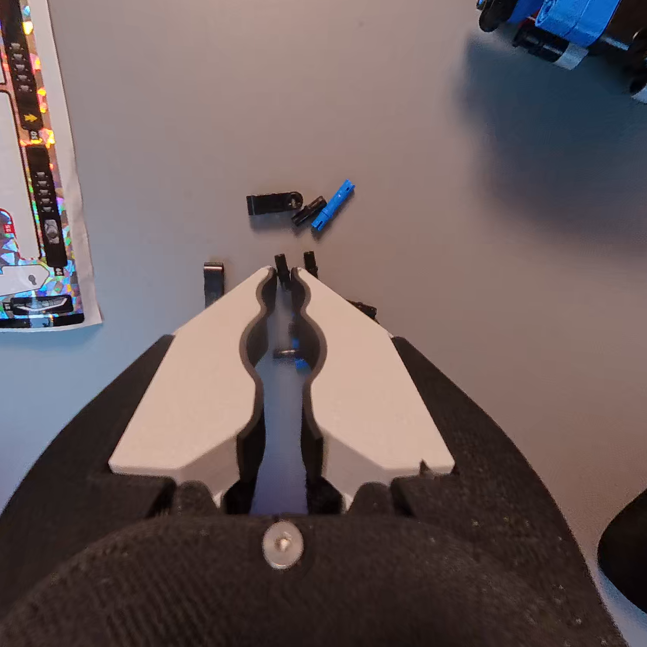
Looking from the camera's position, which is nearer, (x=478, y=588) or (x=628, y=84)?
(x=478, y=588)

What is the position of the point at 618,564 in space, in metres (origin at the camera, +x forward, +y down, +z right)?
(0.239, 0.141, 0.171)

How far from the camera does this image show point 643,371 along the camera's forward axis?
0.203 meters

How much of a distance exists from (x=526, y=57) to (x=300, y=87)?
0.294ft

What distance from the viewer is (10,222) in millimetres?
130

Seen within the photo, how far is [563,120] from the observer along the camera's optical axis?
154mm

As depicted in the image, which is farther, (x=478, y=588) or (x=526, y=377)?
(x=526, y=377)

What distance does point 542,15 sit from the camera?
0.332ft

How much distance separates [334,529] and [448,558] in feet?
0.052

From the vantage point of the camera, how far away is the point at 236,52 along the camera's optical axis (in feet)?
0.415

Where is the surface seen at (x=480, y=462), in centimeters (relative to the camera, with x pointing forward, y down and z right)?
(7.1, 2.6, 2.8)

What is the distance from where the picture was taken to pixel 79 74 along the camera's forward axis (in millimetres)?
120

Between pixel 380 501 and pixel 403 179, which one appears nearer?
pixel 380 501

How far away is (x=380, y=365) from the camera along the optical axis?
3.54 inches

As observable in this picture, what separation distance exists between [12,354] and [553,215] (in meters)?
0.258

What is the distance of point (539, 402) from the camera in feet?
0.663

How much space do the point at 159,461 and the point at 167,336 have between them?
0.125 ft

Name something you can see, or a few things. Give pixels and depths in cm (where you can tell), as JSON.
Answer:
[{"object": "black beam", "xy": [272, 203], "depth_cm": 14.3}, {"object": "blue pin", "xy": [333, 204], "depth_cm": 14.7}, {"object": "small black pin", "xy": [281, 265]}]
